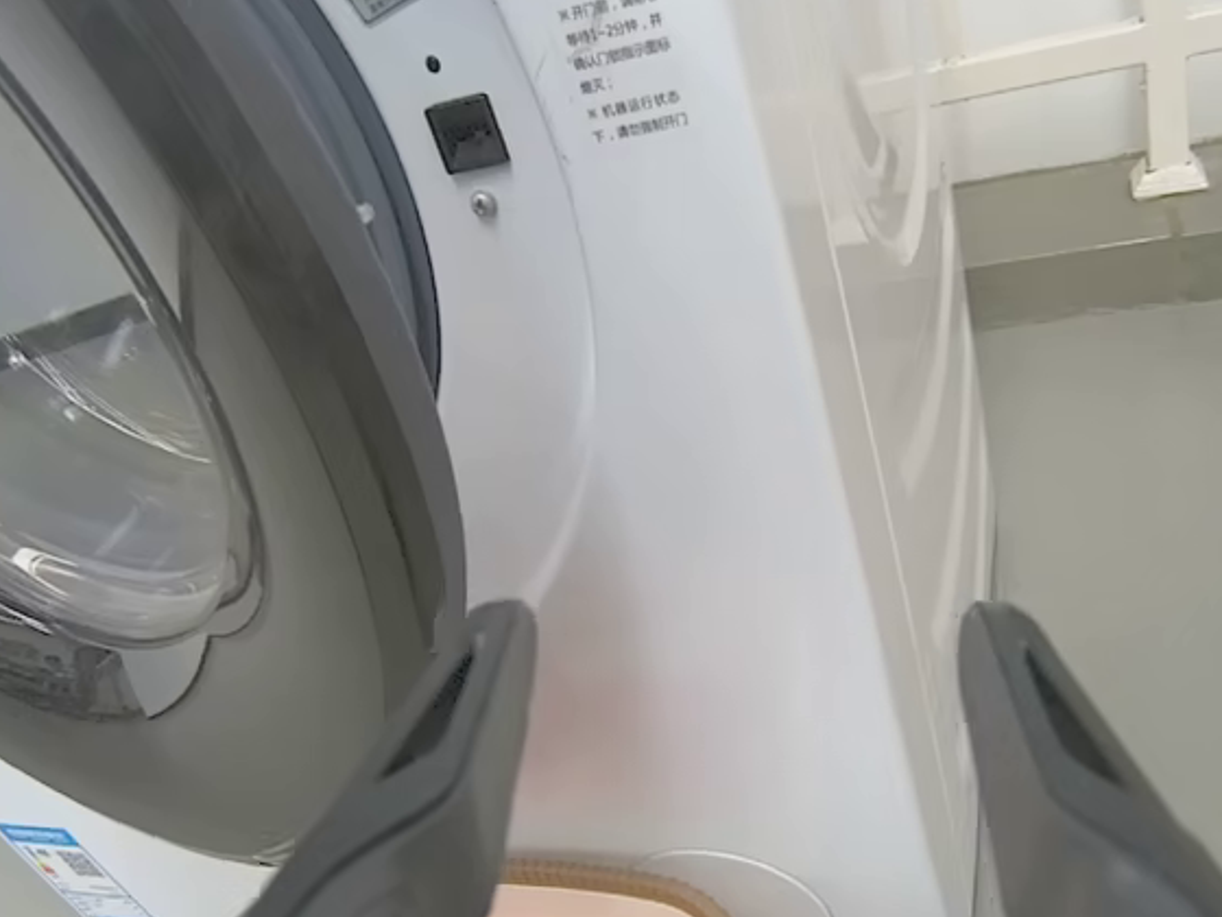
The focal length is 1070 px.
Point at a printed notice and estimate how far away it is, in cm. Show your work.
Position in the image: (601, 5)
Opposite edges: (565, 62), (673, 37)
Size in pixels = √((673 - 565)² + (62 - 37)²) = 111 px
True size ≈ 3.3 cm
Depth = focal length · true size / size in pixels = 1070 · 3.3 / 111 = 31.8 cm
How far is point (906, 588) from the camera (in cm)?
47.8
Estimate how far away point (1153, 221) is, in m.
1.15
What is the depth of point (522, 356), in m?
0.40
